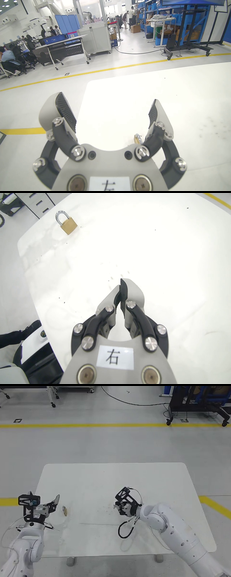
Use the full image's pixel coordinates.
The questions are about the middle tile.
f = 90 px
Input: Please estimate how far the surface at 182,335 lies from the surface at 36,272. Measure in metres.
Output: Around 0.432 metres.
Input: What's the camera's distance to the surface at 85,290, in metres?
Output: Around 0.215 metres.
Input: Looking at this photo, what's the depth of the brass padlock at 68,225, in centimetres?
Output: Around 26.7 centimetres.
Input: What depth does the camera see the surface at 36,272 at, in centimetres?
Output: Around 27.8 centimetres.
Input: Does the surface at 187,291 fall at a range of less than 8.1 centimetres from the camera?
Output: Nope.
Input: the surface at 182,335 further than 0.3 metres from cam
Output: Nope.
